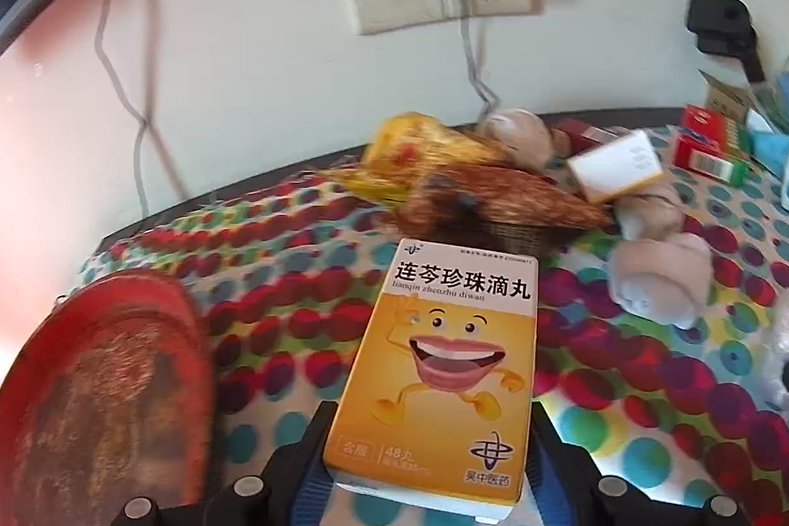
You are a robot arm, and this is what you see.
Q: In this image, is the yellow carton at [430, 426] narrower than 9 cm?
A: yes
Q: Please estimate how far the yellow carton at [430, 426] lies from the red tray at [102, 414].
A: I get 28.9 cm.
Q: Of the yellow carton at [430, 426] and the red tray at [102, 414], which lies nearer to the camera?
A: It's the yellow carton.
